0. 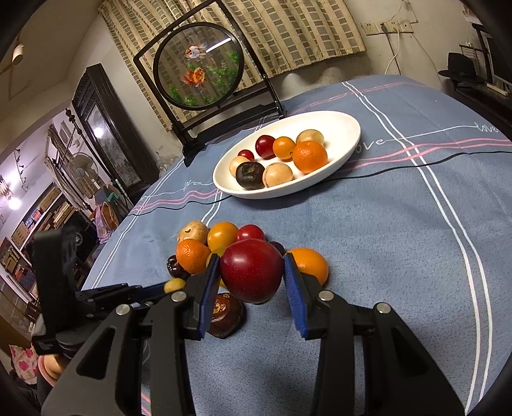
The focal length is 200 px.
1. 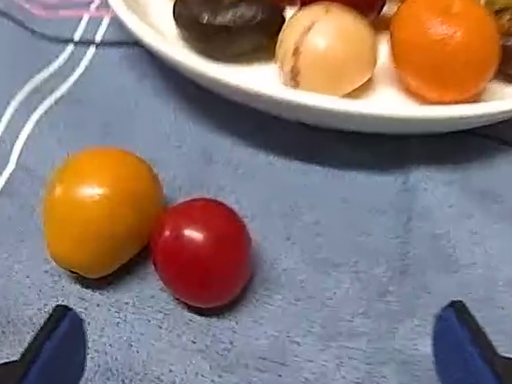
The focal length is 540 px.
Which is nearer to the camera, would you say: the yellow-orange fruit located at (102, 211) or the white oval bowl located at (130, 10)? It looks like the yellow-orange fruit is nearer.
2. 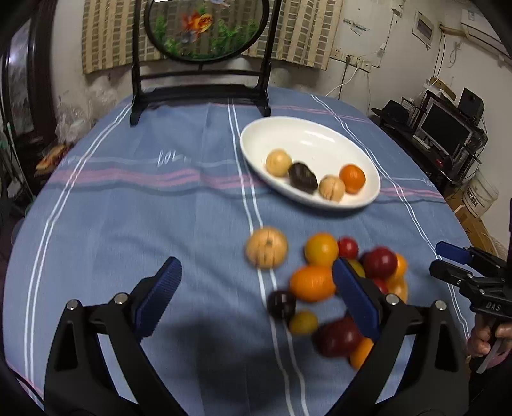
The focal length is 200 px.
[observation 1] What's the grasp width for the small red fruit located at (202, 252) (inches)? I'd put it at 1.2 inches.
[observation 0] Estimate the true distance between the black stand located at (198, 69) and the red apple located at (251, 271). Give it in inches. They're about 23.7 inches apart.
